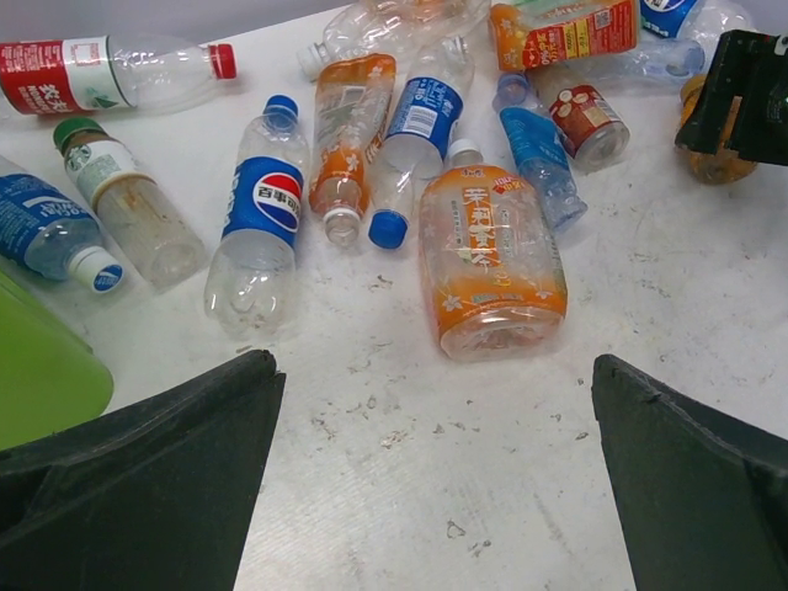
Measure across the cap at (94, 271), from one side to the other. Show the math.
Actual span ≈ 2.9 cm
Edges: (83, 283), (111, 255)
Apparent span = √((111 - 83)² + (283 - 255)²) = 40 px
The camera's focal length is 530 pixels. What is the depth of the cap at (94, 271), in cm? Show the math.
Depth = focal length × actual span / apparent span = 530 × 2.9 / 40 = 38.4 cm
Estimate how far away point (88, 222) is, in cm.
41.7
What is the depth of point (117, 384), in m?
0.402
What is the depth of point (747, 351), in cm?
46.4
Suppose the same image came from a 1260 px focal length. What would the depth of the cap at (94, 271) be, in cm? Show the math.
Depth = focal length × actual span / apparent span = 1260 × 2.9 / 40 = 91.3 cm
